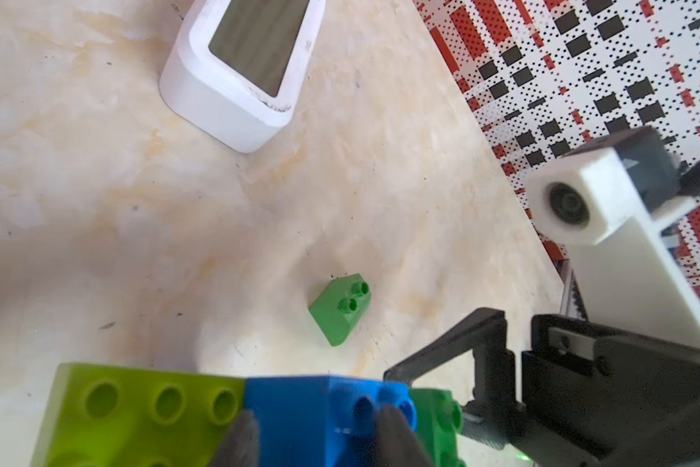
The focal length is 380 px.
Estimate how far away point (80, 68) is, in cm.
20.9
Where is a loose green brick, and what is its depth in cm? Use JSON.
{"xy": [341, 310], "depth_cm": 24.2}
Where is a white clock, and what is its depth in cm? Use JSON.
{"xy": [246, 42], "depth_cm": 22.8}
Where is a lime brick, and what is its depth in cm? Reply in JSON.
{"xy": [128, 443], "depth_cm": 9.3}
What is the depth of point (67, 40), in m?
0.21
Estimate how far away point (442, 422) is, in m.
0.13
